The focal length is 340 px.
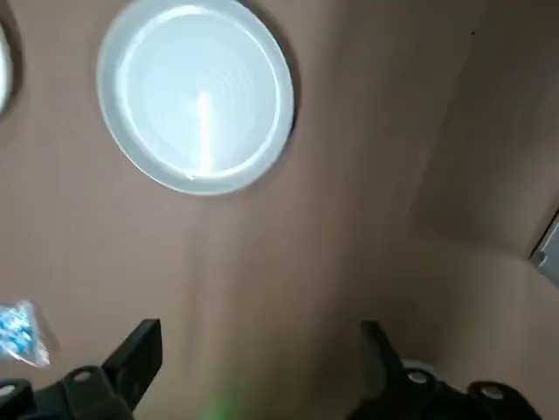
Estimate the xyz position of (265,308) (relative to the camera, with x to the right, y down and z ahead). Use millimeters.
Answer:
(-19, 121, 437)

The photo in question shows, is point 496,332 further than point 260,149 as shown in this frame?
Yes

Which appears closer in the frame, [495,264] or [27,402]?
[27,402]

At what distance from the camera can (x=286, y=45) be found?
0.31m

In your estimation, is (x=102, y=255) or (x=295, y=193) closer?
(x=295, y=193)

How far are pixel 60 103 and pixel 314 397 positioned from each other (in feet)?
1.64

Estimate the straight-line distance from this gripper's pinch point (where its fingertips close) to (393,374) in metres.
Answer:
0.07

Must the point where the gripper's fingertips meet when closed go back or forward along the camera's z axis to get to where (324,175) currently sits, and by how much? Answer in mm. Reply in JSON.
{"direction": "forward", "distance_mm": 201}

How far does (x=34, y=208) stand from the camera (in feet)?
1.30

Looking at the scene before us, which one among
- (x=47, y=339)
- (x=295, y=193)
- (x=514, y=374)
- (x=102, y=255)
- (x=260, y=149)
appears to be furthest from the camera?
(x=47, y=339)

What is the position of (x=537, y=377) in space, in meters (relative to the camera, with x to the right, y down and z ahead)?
(0.348, 0.220, 0.456)

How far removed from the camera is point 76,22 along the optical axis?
1.018 ft

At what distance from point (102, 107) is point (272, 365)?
389mm

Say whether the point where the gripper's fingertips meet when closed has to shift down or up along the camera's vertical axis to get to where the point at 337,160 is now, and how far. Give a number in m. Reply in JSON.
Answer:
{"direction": "up", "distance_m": 0.106}

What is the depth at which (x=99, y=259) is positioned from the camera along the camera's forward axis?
423 mm

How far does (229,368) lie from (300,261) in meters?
0.21

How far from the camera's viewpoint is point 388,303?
42.1cm

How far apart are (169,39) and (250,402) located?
0.50m

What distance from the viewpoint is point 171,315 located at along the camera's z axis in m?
0.45

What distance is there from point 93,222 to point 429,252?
39.5 centimetres

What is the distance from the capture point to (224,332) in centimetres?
46.0

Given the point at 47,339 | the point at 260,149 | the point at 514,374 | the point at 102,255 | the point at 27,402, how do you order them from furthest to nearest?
the point at 47,339
the point at 514,374
the point at 102,255
the point at 260,149
the point at 27,402

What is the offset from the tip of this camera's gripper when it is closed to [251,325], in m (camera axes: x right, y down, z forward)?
(-0.032, 0.097, 0.295)

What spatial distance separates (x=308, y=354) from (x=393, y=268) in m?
0.17

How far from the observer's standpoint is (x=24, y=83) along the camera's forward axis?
0.34m

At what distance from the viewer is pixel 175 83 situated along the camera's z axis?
323 mm

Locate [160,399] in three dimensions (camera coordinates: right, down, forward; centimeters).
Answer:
(-19.0, 29.1, 53.0)
